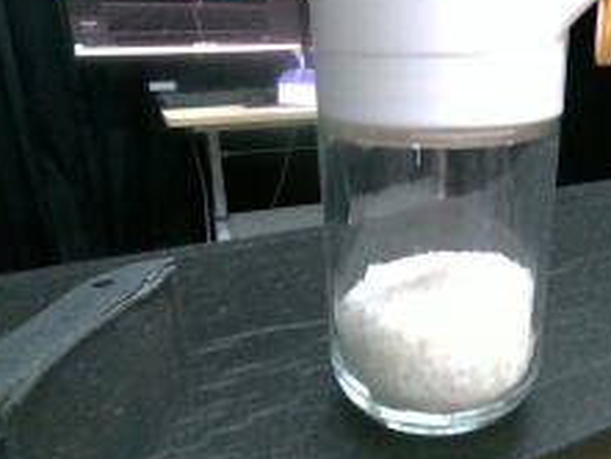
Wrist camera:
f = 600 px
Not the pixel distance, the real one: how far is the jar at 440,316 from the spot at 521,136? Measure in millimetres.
45 millimetres.
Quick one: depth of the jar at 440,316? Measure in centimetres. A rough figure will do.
14 centimetres.
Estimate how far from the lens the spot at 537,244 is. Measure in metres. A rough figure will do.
0.14 metres.
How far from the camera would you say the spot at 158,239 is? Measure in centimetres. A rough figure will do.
207 centimetres.
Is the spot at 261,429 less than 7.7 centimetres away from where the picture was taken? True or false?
False.
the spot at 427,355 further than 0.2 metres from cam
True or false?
False.
